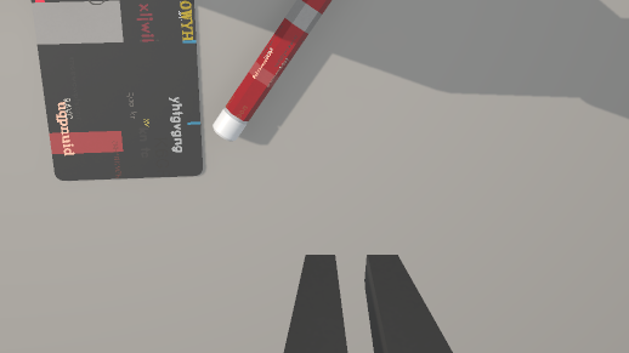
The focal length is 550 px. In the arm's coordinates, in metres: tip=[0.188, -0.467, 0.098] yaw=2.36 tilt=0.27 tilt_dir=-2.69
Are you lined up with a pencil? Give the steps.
Pencil: pixel (294, 28)
Where the gripper would land: (287, 98)
Error right in the picture: about 0.002 m
Error up in the picture: about 0.026 m
Picture right, in the arm's axes = (cos(yaw), sin(yaw)) = (cos(2.36), sin(2.36)) = (-0.710, 0.704)
Picture up, in the arm's axes = (-sin(yaw), cos(yaw)) = (-0.704, -0.710)
Move = error right * picture right + error up * picture up = 0.002 * (-0.710, 0.704) + 0.026 * (-0.704, -0.710) = (-0.020, -0.017) m
Target = tip + move = (0.188, -0.467) + (-0.020, -0.017) = (0.168, -0.484) m
Length of the move = sqrt((-0.020)^2 + (-0.017)^2) = 0.026 m
Lined up (within 0.02 m)? 0.026 >= 0.02, so no
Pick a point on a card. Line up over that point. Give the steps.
Card: pixel (117, 53)
Where the gripper would land: (287, 98)
Error right in the picture: about -0.059 m
Error up in the picture: about 0.018 m
Picture right, in the arm's axes = (cos(yaw), sin(yaw)) = (cos(2.36), sin(2.36)) = (-0.710, 0.704)
Picture up, in the arm's axes = (-sin(yaw), cos(yaw)) = (-0.704, -0.710)
Move = error right * picture right + error up * picture up = -0.059 * (-0.710, 0.704) + 0.018 * (-0.704, -0.710) = (0.029, -0.054) m
Target = tip + move = (0.188, -0.467) + (0.029, -0.054) = (0.217, -0.521) m
Length of the move = sqrt(0.029^2 + (-0.054)^2) = 0.061 m
Already lined up (within 0.02 m)? 0.061 >= 0.02, so no
